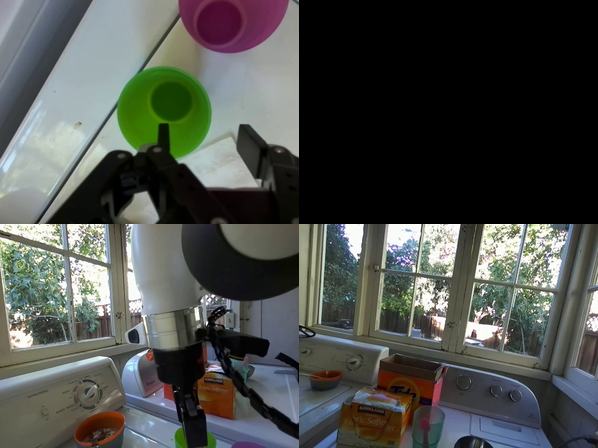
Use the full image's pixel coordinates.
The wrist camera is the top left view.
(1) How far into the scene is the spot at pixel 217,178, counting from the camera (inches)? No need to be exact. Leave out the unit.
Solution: 11
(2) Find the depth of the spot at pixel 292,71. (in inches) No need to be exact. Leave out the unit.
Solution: 10
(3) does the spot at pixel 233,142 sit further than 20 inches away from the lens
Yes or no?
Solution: No
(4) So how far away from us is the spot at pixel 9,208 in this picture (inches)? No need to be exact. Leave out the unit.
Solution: 13
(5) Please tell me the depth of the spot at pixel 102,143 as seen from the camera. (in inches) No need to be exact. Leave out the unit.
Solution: 12
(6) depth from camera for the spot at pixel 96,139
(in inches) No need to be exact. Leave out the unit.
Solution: 12
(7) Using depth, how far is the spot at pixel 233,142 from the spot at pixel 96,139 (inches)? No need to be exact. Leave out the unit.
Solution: 7
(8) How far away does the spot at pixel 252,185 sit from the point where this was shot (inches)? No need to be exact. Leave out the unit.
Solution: 11
